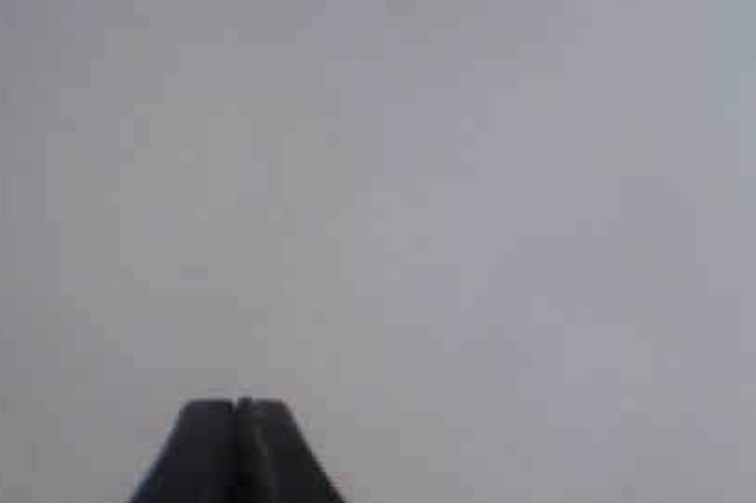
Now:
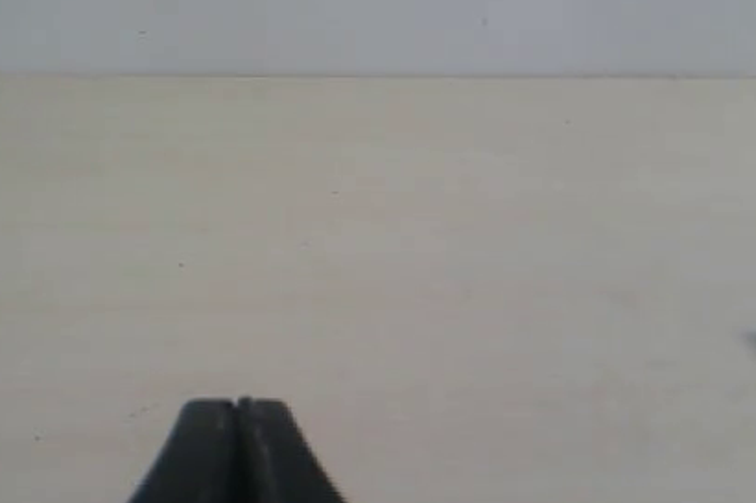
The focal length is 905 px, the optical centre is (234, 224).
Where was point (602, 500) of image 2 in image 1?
out of view
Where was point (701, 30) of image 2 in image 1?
out of view
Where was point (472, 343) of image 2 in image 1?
out of view
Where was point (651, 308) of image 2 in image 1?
out of view
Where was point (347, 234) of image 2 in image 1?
out of view
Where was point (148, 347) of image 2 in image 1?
out of view
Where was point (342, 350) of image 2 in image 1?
out of view
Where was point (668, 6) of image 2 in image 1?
out of view
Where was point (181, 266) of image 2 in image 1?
out of view
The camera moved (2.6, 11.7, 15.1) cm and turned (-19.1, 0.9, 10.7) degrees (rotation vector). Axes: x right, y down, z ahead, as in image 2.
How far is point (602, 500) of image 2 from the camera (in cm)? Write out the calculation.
Match in image 1: out of view, so can't triangulate
Depth by eye ≈ 34.2 cm
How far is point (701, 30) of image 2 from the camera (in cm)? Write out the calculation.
Match in image 1: out of view, so can't triangulate
Depth by eye ≈ 67.0 cm
